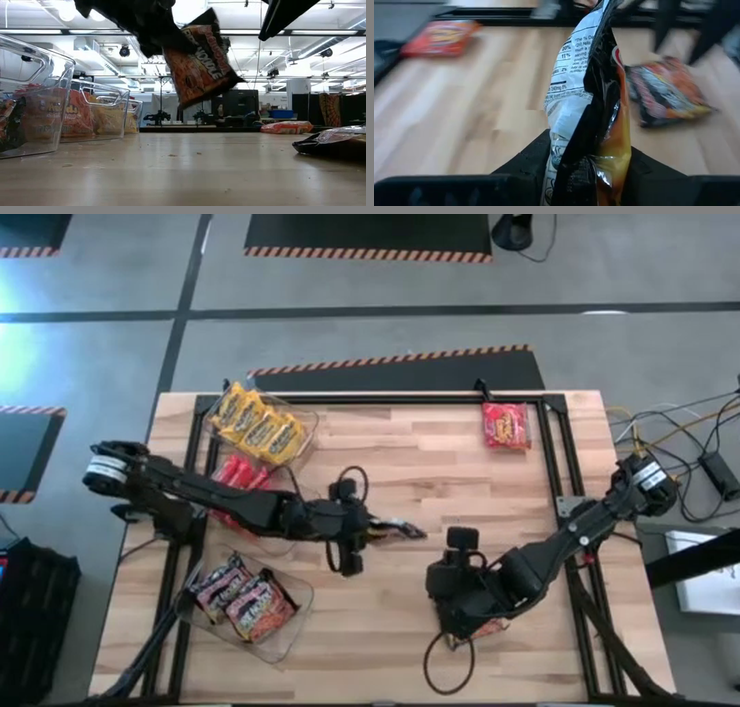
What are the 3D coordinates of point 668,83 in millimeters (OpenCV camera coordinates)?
(183, -35, 305)

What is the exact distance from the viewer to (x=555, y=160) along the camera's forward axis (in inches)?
2.85

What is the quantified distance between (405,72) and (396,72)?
21 millimetres

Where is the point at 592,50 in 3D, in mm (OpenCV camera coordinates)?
(15, -24, 82)

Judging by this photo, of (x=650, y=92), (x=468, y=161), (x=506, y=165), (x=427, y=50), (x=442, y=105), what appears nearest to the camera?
(x=506, y=165)

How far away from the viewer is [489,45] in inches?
17.71

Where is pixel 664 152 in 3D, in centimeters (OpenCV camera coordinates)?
(15.1, 6.8, 26.3)

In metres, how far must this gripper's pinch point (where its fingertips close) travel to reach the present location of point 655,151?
0.207

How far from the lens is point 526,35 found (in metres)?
0.472

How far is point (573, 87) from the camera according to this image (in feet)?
0.266

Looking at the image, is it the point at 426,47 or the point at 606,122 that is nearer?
the point at 606,122

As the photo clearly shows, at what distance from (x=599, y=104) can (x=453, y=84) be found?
1.219ft

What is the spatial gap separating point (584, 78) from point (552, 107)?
0.019 meters

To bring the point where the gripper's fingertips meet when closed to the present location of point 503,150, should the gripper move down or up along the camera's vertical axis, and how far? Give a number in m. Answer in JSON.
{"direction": "down", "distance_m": 0.049}

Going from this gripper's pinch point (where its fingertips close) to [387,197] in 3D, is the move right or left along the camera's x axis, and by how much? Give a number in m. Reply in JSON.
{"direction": "left", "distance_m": 0.044}

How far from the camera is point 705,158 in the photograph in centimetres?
25.4

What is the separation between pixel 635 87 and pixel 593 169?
0.266m

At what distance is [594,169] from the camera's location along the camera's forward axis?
0.075 meters

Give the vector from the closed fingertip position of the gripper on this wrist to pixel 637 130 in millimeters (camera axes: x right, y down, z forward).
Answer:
(113, 21, 178)

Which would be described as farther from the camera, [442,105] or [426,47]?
[426,47]

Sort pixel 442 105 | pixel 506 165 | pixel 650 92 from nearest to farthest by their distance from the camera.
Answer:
pixel 506 165 < pixel 650 92 < pixel 442 105

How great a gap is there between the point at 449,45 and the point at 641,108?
0.412m

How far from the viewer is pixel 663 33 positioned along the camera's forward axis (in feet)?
0.507

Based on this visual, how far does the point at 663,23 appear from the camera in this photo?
15.2 cm

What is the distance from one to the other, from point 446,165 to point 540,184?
0.258m

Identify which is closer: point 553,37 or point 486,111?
point 486,111

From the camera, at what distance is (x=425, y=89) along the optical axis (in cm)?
36.2
